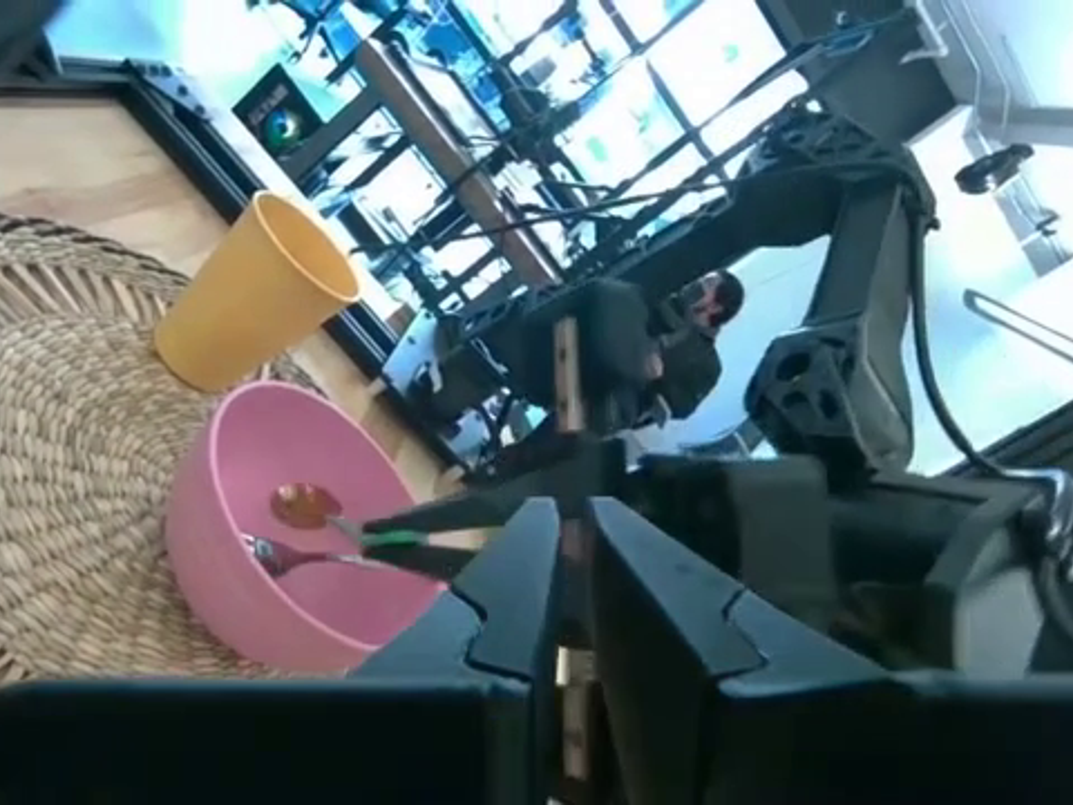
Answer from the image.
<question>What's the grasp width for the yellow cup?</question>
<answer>approx. 0.069 meters</answer>
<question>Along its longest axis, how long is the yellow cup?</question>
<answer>approx. 0.128 meters</answer>
